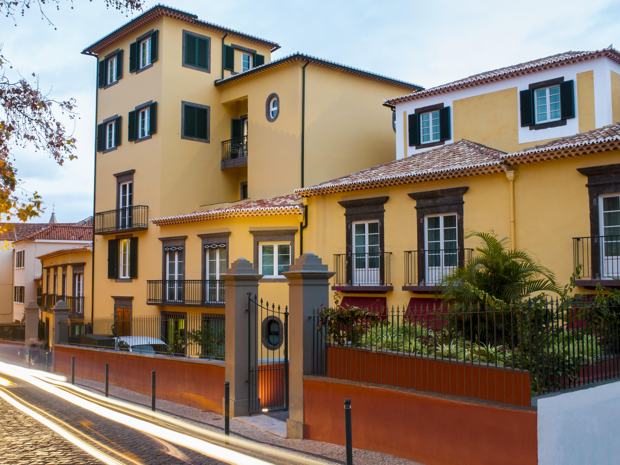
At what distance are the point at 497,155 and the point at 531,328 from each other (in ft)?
33.8

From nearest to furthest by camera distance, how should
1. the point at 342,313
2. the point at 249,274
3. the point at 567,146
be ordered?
the point at 342,313, the point at 249,274, the point at 567,146

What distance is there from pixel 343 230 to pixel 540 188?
6.63 meters

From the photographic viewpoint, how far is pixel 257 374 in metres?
12.6

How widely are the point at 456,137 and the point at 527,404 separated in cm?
1564

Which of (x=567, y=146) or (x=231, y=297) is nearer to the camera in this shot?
(x=231, y=297)

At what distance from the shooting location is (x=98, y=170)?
30.3 m

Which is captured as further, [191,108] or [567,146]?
[191,108]

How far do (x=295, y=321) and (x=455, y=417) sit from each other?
143 inches

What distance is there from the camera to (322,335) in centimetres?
1065

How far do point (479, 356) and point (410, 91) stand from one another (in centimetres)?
2182

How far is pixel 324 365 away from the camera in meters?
10.6

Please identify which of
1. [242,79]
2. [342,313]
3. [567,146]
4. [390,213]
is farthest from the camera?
[242,79]

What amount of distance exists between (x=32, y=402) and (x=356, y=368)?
30.6 ft

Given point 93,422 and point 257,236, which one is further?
point 257,236

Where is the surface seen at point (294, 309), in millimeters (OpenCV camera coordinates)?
(-288, 1402, 10801)

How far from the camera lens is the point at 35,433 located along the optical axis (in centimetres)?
1057

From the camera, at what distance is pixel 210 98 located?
91.2ft

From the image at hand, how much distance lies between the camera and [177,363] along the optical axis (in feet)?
49.1

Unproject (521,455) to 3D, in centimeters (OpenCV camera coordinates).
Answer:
(251, 265, 720)

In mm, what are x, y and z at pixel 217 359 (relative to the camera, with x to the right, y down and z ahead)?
(-2187, 3013, 13966)

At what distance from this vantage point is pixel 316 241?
20916 millimetres

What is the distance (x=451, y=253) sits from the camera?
17.7m
